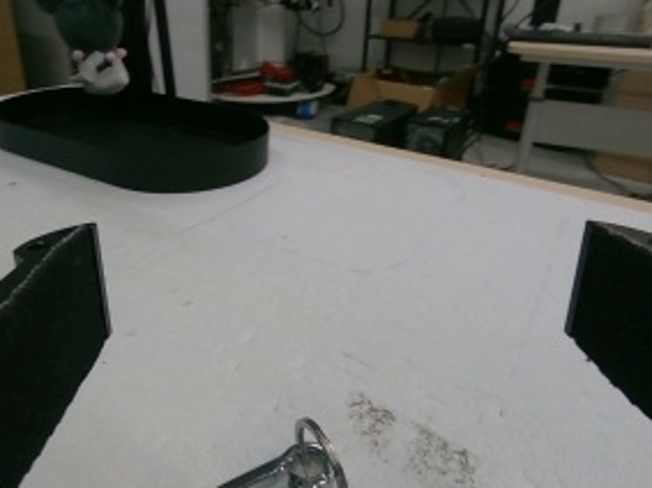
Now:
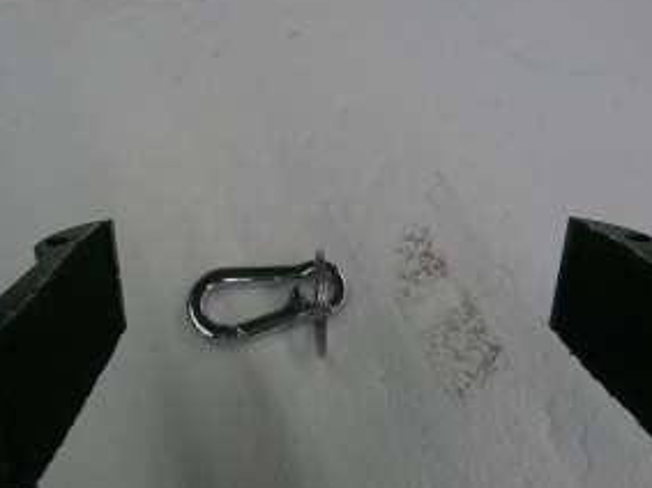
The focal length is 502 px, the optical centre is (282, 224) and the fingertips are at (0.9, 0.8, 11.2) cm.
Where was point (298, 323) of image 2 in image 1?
out of view
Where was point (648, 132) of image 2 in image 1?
[454, 284]
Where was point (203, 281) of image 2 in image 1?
out of view
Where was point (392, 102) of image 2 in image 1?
[285, 322]
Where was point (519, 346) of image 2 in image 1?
[477, 444]
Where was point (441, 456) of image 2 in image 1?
out of view
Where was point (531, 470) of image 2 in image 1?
out of view
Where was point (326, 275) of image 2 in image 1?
[307, 455]
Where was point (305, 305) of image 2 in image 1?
[303, 482]
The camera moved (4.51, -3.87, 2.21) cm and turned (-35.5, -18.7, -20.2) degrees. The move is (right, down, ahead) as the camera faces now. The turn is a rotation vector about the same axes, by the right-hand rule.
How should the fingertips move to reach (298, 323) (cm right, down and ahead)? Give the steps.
In image 1: out of view, so can't triangulate
Depth ~ 15.4 cm
Right of the camera = (x - centre x) * depth / focal length = (298 - 282) * 15.4 / 502 = 0.5 cm
Down from the camera = (y - centre y) * depth / focal length = (323 - 224) * 15.4 / 502 = 3.0 cm
From the fingertips = (right, down, depth) - fingertips = (0.5, 3.0, 15.4) - (0.9, 0.8, 11.2) = (-0.4, 2.2, 4.2) cm
Between the fingers? no
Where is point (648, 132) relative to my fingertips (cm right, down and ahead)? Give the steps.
In image 1: (454, 284)
Lens distortion: small
Without the rotation = (454, 284) rotated by (35.5, 18.7, 20.2) degrees = (720, 48)
Disparity in y = 48 - 132 = -84 px
Pixels from centre = 48 - 224 = -176 px
Depth = (focal length * move down - pixels from centre * move ahead) / disparity = (502 * (-3.87) - (-176) * 2.21) / (-84) = (-1942.74 - (-388.96)) / (-84) = -1553.78 / (-84) = 18.5 cm
Right of the camera ~ 13.7 cm
Down from the camera ~ -3.4 cm
From the fingertips = (right, down, depth) - fingertips = (13.7, -3.4, 18.5) - (0.9, 0.8, 11.2) = (12.8, -4.2, 7.3) cm
Between the fingers? no
